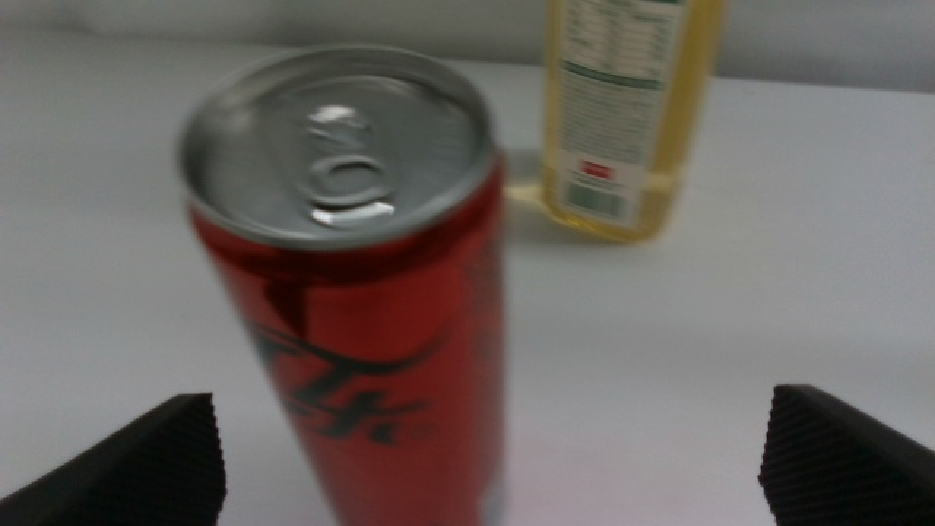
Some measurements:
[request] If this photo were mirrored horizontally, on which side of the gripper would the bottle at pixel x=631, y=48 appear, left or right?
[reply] left
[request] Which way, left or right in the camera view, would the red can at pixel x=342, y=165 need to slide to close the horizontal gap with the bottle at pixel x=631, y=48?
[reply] right
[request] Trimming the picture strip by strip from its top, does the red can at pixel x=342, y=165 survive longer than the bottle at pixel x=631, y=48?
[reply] yes
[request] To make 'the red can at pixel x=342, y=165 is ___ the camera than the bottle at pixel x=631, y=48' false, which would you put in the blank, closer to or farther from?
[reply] farther from
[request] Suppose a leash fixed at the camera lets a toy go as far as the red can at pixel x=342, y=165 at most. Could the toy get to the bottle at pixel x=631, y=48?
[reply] no
